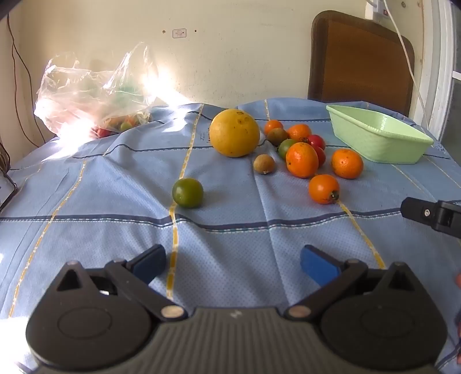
- how far away is the large yellow grapefruit near 234,131 from the camera in this shot
(Unit: centimetres) No need to be exact. Digits only.
= 24
- Do you know how wide the green lime near 188,190 is? (Unit: centimetres) No need to be exact. Digits only.
= 3
- Compared to 8 centimetres, is the large yellow grapefruit near 234,131 wider? (Y/N)
= N
